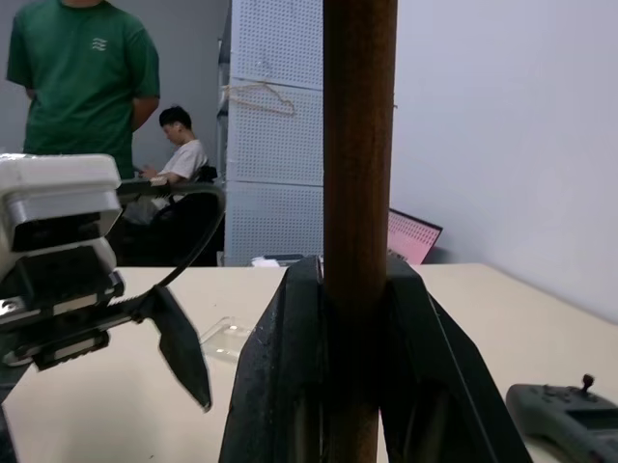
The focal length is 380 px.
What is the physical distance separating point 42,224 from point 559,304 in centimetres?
77.4

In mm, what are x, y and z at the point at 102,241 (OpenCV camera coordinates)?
(-108, 5, 204)

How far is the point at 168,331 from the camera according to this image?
0.205 metres

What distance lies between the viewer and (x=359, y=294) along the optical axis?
2.74 inches

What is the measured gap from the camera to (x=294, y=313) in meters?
0.067

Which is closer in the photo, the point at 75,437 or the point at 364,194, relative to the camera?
the point at 364,194

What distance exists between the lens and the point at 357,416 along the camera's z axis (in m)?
0.076

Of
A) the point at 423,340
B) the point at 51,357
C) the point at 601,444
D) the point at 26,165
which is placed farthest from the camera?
the point at 601,444

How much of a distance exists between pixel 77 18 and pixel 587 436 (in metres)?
1.541

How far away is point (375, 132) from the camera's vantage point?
2.49 inches

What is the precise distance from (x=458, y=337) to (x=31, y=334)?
208 millimetres

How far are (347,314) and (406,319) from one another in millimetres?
11

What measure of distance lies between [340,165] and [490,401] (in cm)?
4.4

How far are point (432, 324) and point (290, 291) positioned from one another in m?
0.026

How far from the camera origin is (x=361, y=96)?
0.203 feet

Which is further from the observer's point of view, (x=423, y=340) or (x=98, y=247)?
(x=98, y=247)

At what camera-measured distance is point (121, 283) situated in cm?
20.2

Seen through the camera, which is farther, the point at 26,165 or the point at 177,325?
the point at 177,325

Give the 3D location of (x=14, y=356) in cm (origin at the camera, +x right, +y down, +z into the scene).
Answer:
(-14.4, 6.2, 18.8)

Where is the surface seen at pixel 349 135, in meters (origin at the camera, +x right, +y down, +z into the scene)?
(0.007, -0.016, 0.063)

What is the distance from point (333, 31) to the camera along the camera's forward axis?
0.061m

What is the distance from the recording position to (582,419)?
0.317 metres

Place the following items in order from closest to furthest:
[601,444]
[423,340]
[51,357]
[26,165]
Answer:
[423,340], [26,165], [51,357], [601,444]
